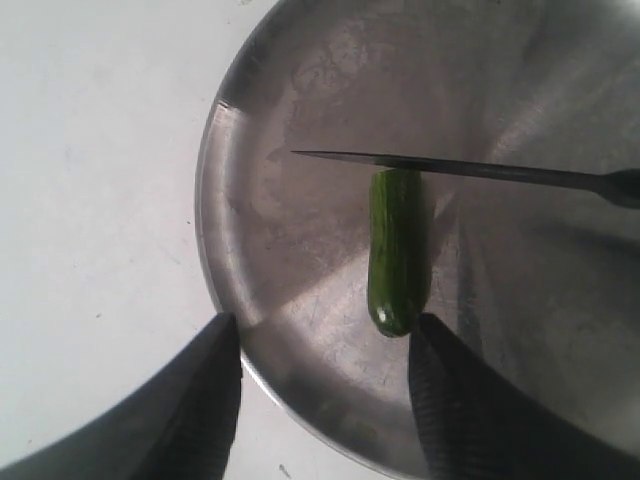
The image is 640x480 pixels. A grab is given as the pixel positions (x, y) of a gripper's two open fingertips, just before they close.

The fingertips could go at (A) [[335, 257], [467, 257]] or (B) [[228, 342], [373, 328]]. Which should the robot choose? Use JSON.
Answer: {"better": "A", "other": "finger_hits_object"}

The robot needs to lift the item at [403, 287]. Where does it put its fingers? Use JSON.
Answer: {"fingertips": [[348, 253], [451, 253]]}

